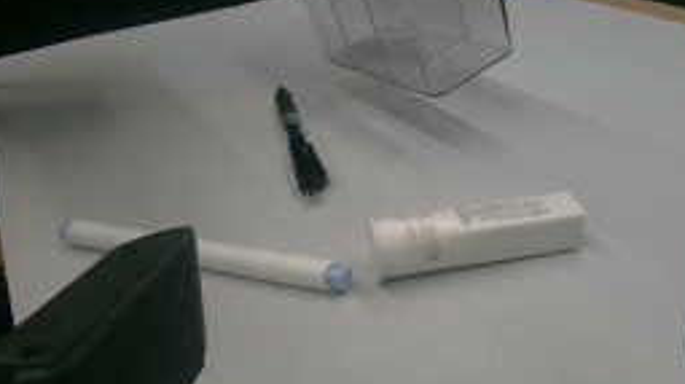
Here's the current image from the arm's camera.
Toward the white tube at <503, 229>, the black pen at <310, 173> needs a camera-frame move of 3.4 in right, 1.1 in down and 2.6 in back.
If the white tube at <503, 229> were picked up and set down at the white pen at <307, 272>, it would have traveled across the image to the left.
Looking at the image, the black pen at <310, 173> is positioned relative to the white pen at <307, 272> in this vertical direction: up.
